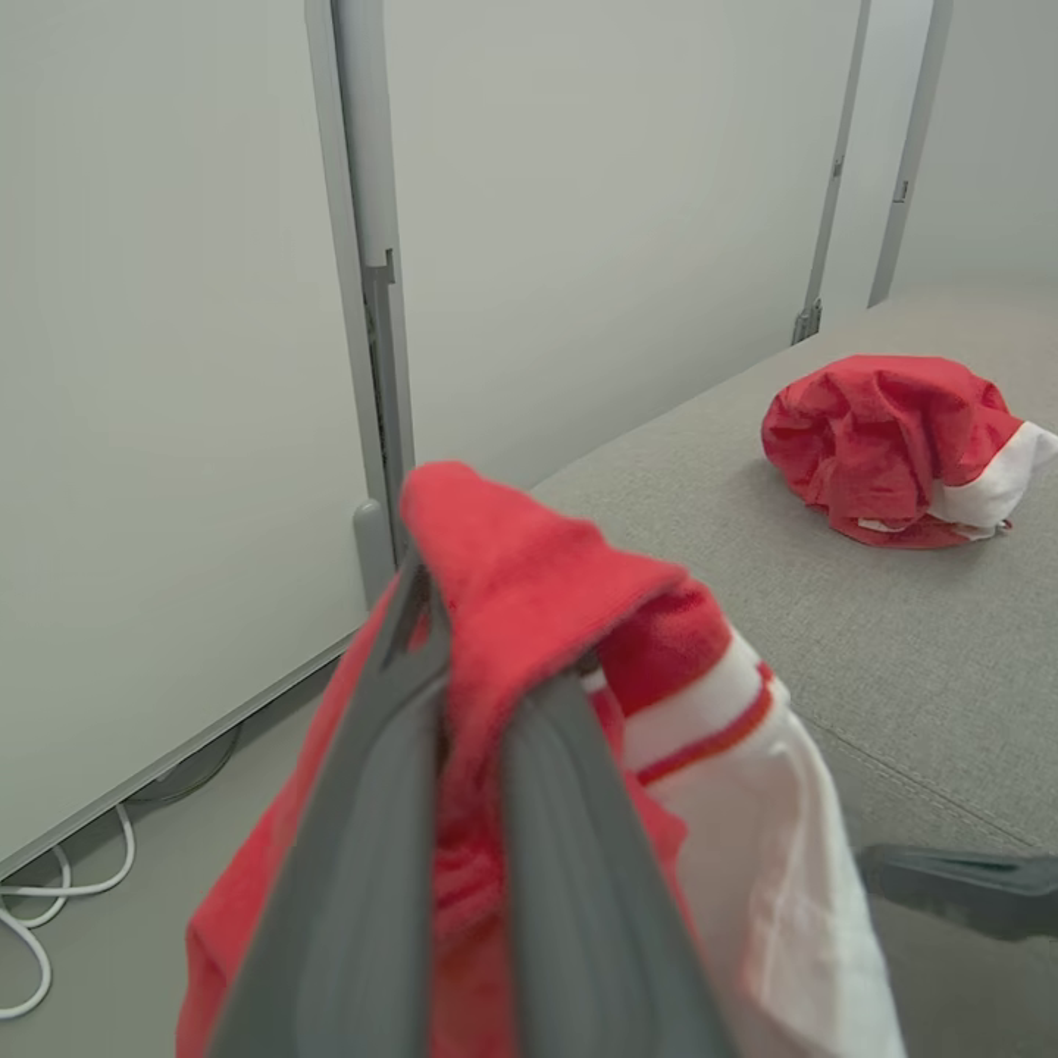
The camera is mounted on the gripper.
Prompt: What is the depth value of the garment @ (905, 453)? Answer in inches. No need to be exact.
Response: Close to 17 in.

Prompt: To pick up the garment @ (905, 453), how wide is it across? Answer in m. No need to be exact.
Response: I'd put it at 0.14 m.

